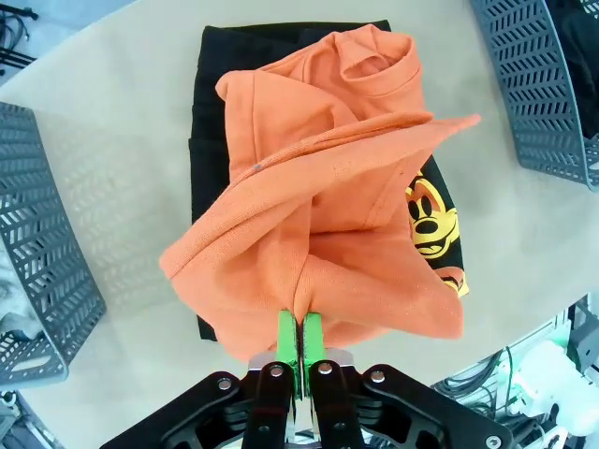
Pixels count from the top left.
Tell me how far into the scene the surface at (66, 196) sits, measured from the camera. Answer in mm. About 329 millimetres.
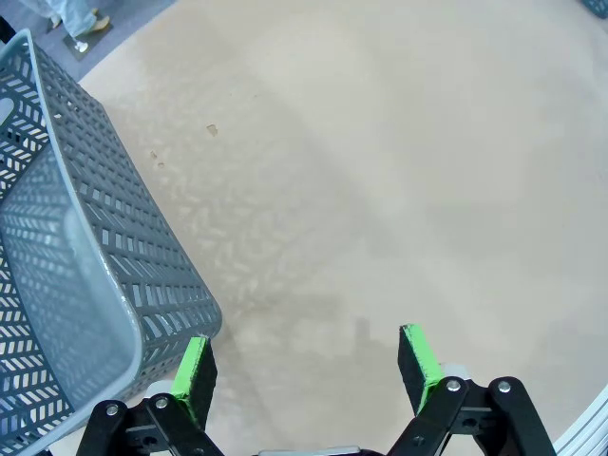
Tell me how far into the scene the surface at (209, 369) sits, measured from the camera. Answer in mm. About 117 millimetres.
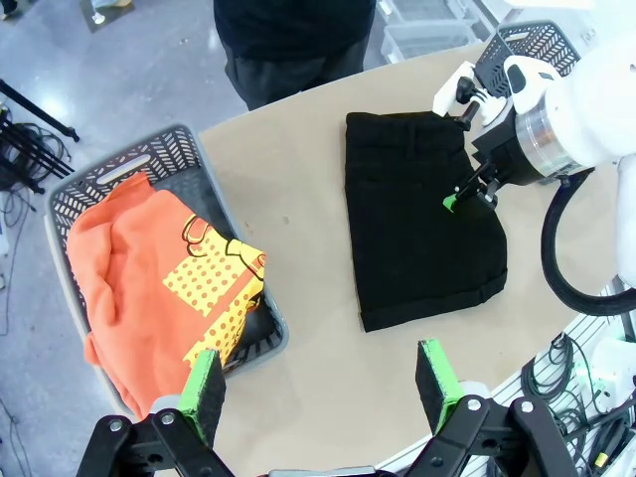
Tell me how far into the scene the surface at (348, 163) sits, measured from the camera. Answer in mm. About 535 millimetres.
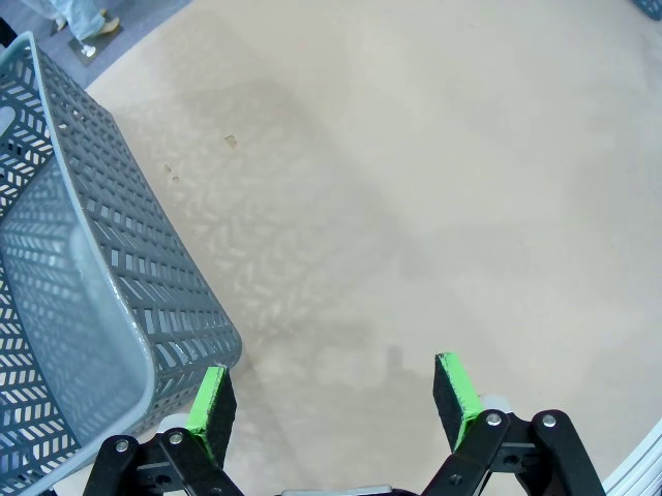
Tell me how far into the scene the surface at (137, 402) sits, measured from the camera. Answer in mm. About 253 millimetres.
